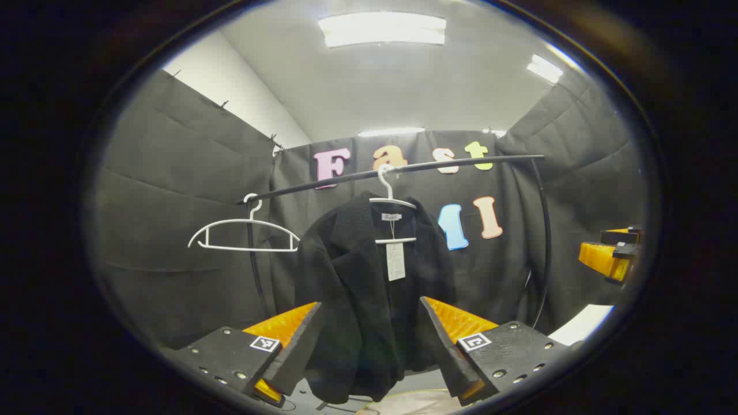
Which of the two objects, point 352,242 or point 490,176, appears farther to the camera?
point 490,176

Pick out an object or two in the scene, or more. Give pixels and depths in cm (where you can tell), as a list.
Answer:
- empty white hanger (245, 233)
- black jacket (358, 276): 30.3 cm
- black rail (403, 168): 43.5 cm

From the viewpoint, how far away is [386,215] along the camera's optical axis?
0.419 m

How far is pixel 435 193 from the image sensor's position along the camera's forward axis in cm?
110.6

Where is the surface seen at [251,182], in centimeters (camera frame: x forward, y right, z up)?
(109.8, -83.1, 21.9)

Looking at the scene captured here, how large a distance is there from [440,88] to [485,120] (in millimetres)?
997

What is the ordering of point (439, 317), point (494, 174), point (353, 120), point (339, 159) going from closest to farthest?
1. point (439, 317)
2. point (494, 174)
3. point (339, 159)
4. point (353, 120)

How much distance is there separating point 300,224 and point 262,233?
0.929 feet

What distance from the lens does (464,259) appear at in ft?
3.047

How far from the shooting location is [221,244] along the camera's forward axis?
2.487 feet

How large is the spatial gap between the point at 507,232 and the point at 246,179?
1.727 m

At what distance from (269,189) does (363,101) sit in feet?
6.699

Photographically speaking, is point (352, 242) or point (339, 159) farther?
point (339, 159)

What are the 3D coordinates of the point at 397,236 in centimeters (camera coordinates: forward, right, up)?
(42.1, 6.6, -7.1)

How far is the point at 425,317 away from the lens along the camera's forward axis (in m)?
0.115

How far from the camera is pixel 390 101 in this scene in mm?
2258

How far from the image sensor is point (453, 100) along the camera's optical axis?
2.000 m

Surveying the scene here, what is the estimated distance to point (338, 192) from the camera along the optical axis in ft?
4.039
